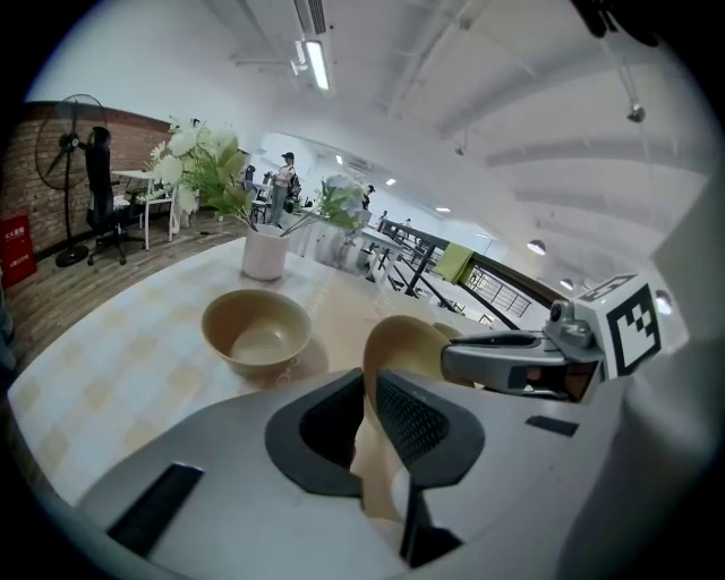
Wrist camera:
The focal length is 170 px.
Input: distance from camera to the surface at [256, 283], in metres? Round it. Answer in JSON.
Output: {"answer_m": 0.29}
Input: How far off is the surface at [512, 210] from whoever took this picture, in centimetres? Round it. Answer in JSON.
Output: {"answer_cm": 320}
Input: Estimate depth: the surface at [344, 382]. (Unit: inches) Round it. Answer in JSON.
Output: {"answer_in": 4}
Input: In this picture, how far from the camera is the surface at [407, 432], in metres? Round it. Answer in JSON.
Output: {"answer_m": 0.08}
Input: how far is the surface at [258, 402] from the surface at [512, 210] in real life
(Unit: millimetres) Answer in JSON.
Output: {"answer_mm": 5217}
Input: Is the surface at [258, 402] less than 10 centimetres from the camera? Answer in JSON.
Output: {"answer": true}
